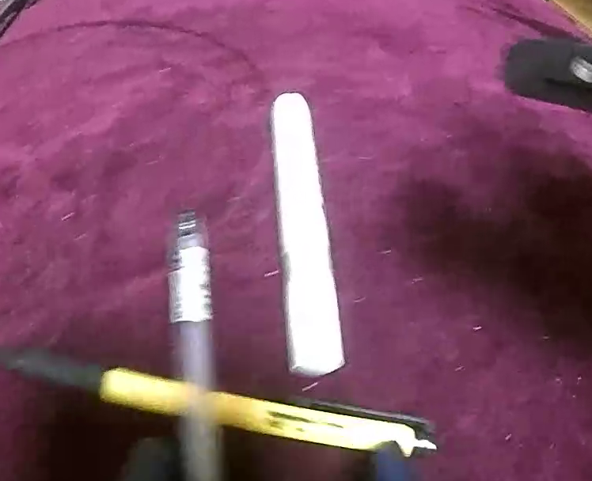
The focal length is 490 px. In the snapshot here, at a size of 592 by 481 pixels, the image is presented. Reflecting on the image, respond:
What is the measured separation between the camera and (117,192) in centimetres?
17.3

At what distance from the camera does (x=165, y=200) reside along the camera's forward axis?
173 mm

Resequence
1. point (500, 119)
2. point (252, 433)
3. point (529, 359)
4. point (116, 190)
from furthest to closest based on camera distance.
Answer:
1. point (500, 119)
2. point (116, 190)
3. point (529, 359)
4. point (252, 433)

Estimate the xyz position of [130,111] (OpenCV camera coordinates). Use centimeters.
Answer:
(-7.4, -6.0, 20.8)

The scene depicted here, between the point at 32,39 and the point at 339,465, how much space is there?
29.8 centimetres

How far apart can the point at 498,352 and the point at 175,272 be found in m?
0.11

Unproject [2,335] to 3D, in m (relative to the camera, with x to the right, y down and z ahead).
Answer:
(-0.092, 0.027, 0.131)

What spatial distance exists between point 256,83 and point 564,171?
155mm

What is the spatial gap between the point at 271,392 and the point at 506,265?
99 millimetres

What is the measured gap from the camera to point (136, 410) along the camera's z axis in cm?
12.1

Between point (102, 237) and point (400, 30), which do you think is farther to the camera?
point (400, 30)

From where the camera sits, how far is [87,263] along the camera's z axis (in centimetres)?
15.1

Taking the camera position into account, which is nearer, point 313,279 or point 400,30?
point 313,279

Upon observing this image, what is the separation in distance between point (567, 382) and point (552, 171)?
11.3cm

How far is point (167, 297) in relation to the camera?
14.5 cm

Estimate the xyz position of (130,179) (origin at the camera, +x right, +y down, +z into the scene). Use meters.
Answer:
(-0.062, -0.024, 0.178)

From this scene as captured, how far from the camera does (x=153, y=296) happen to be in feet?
0.48

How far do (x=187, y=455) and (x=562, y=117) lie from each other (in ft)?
0.86

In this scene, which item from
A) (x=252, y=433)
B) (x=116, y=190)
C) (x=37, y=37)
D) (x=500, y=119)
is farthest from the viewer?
(x=37, y=37)

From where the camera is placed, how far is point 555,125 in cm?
24.0

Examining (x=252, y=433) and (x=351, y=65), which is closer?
(x=252, y=433)

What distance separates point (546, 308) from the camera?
0.16 meters

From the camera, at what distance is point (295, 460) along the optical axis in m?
0.12
